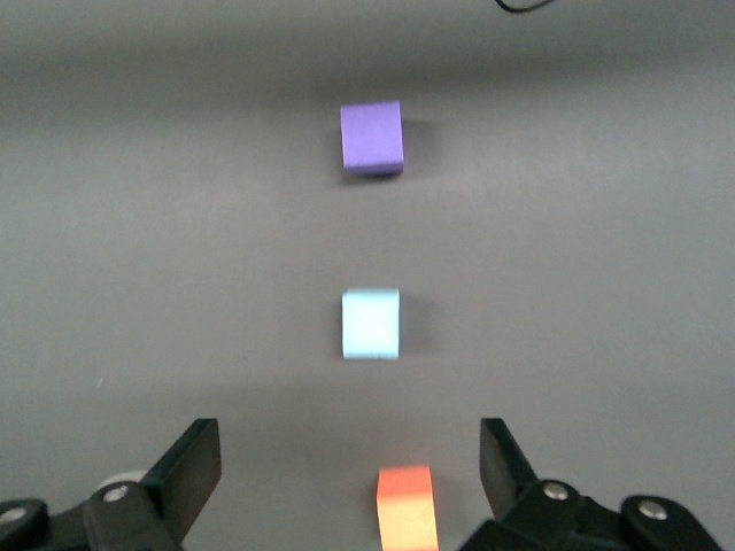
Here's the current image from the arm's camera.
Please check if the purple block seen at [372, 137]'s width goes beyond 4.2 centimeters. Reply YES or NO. YES.
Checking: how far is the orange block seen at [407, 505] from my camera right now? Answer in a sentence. It's roughly 47.6 centimeters from the lens.
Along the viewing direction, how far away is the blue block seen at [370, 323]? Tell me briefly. 48.4 centimeters from the camera.
